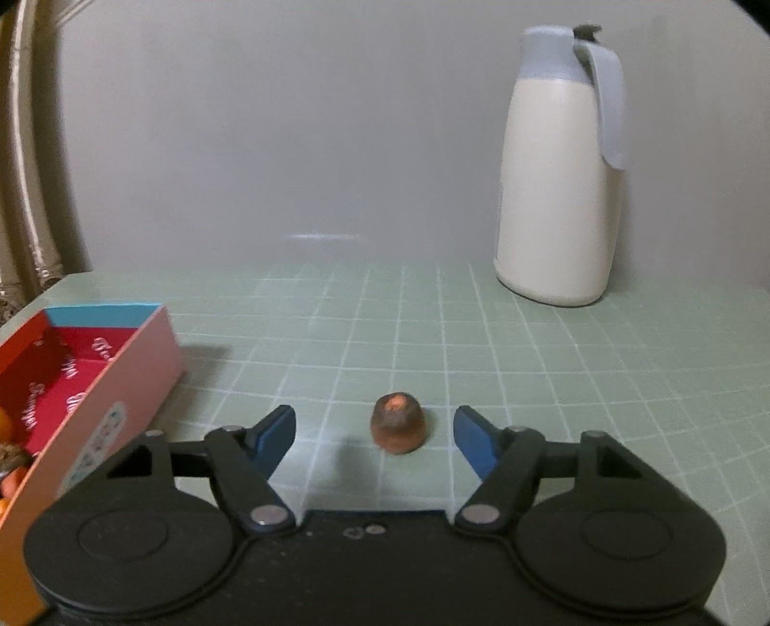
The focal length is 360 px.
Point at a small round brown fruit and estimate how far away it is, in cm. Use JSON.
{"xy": [399, 431], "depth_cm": 18.1}
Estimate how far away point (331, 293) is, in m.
0.36
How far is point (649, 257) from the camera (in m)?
0.39
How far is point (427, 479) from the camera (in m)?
0.17
